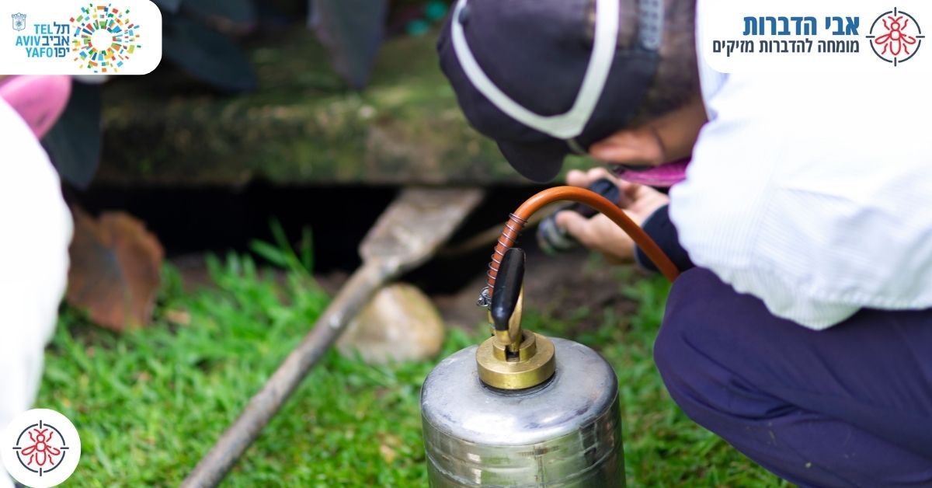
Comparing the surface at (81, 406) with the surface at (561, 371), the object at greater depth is the surface at (81, 406).
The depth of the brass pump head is 135 centimeters.
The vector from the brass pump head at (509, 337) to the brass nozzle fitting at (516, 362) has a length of 3 centimeters.
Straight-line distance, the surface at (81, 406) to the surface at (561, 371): 76 centimeters.
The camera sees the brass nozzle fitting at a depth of 136 centimeters.
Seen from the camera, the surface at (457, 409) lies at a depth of 137 centimeters.
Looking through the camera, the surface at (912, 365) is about 131 centimeters away.
